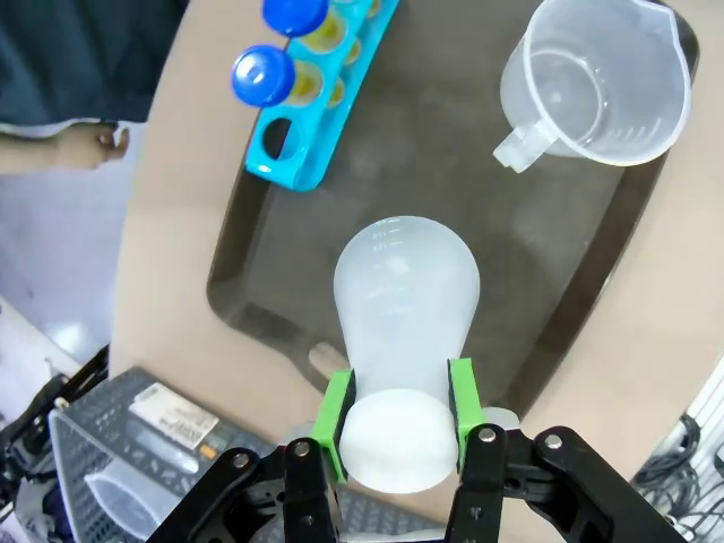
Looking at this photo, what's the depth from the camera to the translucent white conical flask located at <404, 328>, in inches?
6.1 inches from the camera.
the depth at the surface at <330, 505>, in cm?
Maybe 8.7 centimetres.
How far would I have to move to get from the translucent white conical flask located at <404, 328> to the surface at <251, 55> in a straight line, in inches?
Around 6.1 inches, point to point.
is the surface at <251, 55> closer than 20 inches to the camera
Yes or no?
Yes
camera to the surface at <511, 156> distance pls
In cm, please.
19.7 centimetres, roughly.
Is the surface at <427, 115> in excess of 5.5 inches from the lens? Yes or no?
Yes
